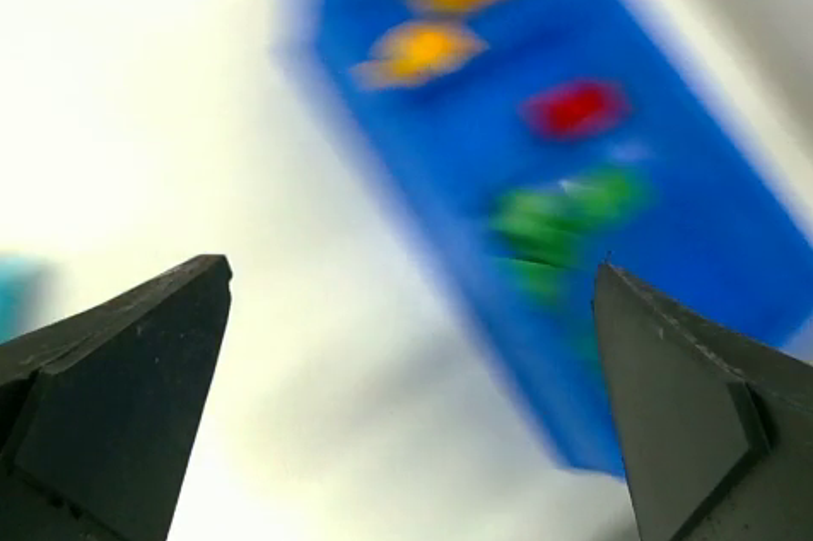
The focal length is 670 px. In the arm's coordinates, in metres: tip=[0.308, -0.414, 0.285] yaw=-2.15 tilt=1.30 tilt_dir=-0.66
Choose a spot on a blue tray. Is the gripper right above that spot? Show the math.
Blue tray: pixel (656, 195)
Going straight down, the gripper lands at: (298, 406)
Error right in the picture ~ 0.238 m
Error up in the picture ~ 0.151 m
Picture right, in the arm's axes = (cos(yaw), sin(yaw)) = (cos(-2.15), sin(-2.15)) = (-0.547, -0.837)
Picture up, in the arm's axes = (-sin(yaw), cos(yaw)) = (0.837, -0.547)
Move = error right * picture right + error up * picture up = 0.238 * (-0.547, -0.837) + 0.151 * (0.837, -0.547) = (-0.004, -0.282) m
Target = tip + move = (0.308, -0.414) + (-0.004, -0.282) = (0.304, -0.696) m
Length of the move = sqrt((-0.004)**2 + (-0.282)**2) = 0.282 m
Lined up (within 0.02 m)? 0.282 >= 0.02, so no
